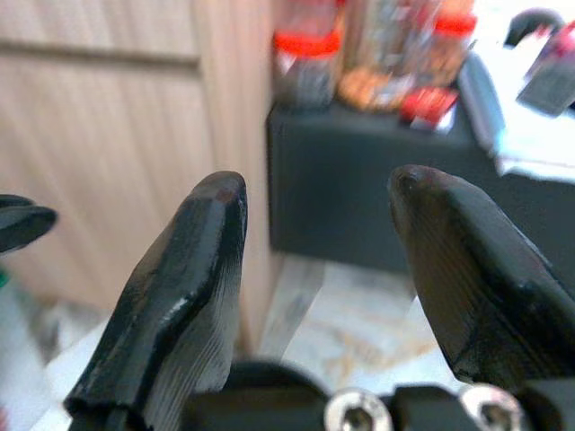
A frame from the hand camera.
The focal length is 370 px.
The point at (281, 35) or the point at (214, 271), farther from camera?
The point at (281, 35) is further away.
Quick one: depth of the point at (270, 135)?
It's 60.8cm away.
Does the point at (199, 155) appear closer to the camera than the point at (326, 18) in this picture?
yes
please estimate depth for the point at (15, 215)
Estimated at 24.9cm.
Distance between the point at (214, 271) and the point at (393, 111) please
Around 61.7cm, point to point.
